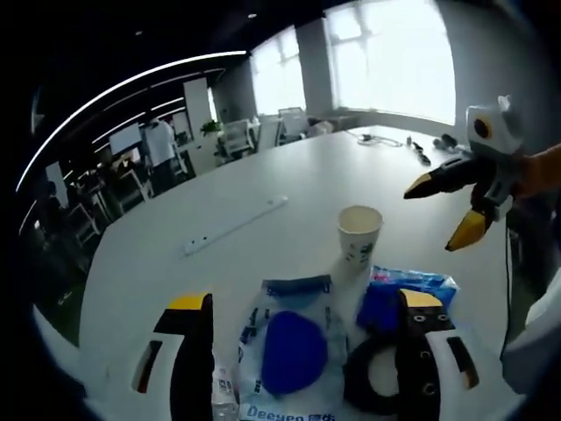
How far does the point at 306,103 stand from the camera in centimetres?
269.1

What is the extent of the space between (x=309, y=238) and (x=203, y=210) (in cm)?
35.4

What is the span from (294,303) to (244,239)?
193mm

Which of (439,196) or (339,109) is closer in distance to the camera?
(439,196)

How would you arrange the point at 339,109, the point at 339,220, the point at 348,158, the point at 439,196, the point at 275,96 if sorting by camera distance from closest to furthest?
1. the point at 339,220
2. the point at 439,196
3. the point at 348,158
4. the point at 339,109
5. the point at 275,96

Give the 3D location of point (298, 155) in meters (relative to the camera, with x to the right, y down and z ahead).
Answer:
(0.001, -0.287, 0.859)

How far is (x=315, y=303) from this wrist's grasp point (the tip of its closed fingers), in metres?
0.128

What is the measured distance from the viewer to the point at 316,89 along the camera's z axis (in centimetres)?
241.4

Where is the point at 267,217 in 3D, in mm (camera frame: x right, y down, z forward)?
(-72, 5, 440)

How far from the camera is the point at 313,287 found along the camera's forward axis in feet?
0.796

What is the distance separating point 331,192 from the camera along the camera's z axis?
1.665 feet

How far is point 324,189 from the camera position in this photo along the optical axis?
0.532m

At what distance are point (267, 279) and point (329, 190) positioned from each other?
12.52 inches

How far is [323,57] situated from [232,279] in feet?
9.865

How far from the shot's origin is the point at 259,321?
21.6 centimetres

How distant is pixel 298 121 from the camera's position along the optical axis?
2.134 metres

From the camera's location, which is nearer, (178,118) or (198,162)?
(198,162)

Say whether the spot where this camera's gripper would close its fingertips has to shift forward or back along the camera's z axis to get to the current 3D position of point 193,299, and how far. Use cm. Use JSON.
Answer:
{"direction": "back", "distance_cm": 3.4}

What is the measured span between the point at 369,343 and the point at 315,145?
1003 mm

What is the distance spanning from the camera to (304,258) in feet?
1.046

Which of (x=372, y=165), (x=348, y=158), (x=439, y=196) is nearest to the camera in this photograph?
(x=439, y=196)

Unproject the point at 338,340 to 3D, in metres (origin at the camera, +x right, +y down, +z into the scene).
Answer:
(0.048, 0.148, 0.181)

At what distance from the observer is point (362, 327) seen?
19.6 centimetres

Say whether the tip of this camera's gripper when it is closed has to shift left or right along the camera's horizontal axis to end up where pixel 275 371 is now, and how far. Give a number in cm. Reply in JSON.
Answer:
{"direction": "left", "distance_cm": 2.3}

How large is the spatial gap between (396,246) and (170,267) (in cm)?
46.2

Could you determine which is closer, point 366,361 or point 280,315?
point 366,361

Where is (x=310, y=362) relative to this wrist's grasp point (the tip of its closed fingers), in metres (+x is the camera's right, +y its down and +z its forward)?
(0.017, 0.116, 0.038)
